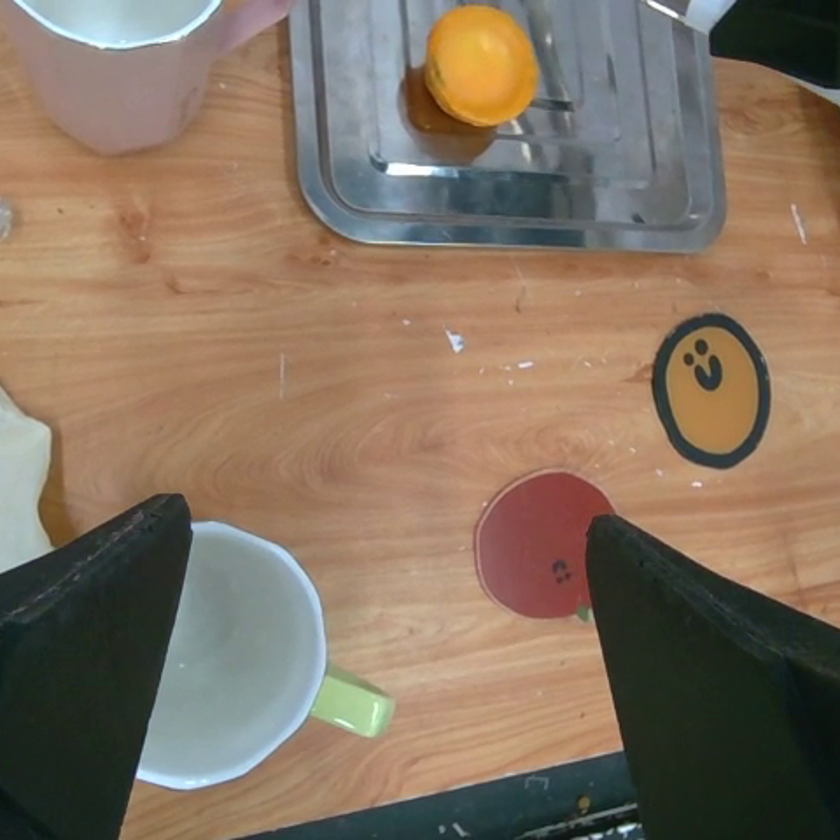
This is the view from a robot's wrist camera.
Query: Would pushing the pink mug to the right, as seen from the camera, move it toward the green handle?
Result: yes
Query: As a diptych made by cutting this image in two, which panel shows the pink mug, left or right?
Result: left
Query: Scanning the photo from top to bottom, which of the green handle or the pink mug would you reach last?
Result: the green handle
